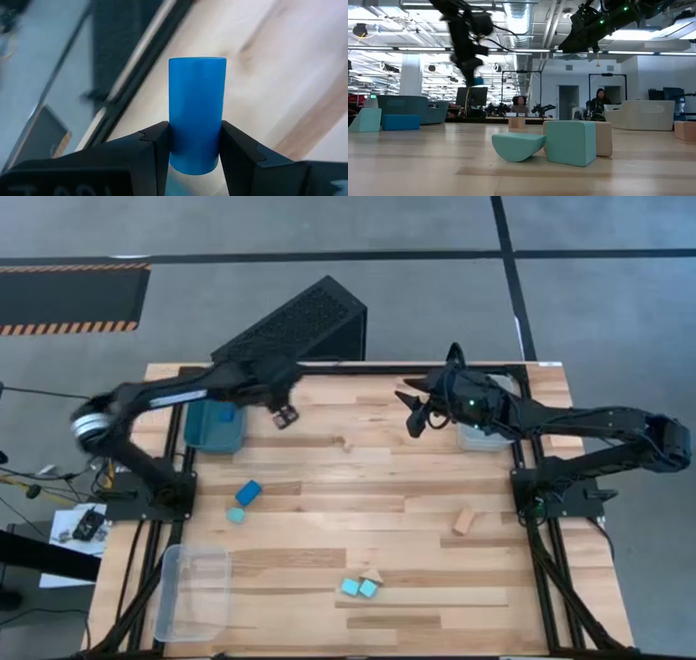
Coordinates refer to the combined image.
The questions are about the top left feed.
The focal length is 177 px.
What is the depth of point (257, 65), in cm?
21.7
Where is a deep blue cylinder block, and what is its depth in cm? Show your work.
Location: (197, 111)
Edge pixels: (197, 57), (197, 174)
Size in pixels = 174 - 57 = 117 px
Actual size ~ 6.1 cm
Distance = focal length * actual size / size in pixels = 177 * 6.1 / 117 = 9.2 cm
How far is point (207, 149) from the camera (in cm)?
9.2
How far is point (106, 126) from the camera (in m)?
0.282
